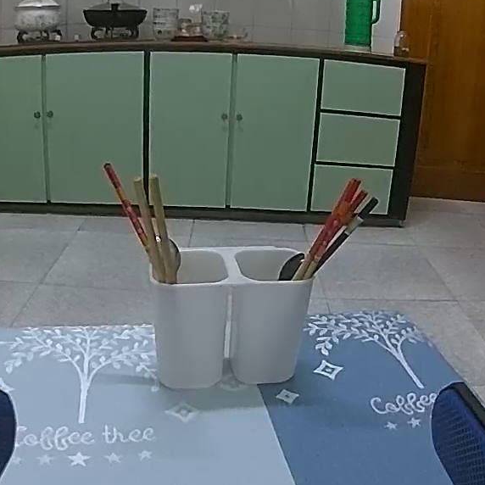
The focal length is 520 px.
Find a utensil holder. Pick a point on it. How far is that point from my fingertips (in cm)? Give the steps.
Where the fingertips would meet: at (221, 374), depth ~ 13.1 cm
Utensil holder: at (267, 307), depth ~ 47.5 cm
Ahead = object depth - fingertip depth = 47.5 - 13.1 = 34.4 cm
Right of the fingertips ~ 4.2 cm
Down from the fingertips ~ 2.8 cm
Straight-line distance = sqrt(ahead**2 + right**2 + down**2) = sqrt(34.4**2 + 4.2**2 + 2.8**2) = 34.8 cm
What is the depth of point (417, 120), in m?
2.153
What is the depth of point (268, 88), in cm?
212.6
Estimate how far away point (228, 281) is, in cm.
46.0
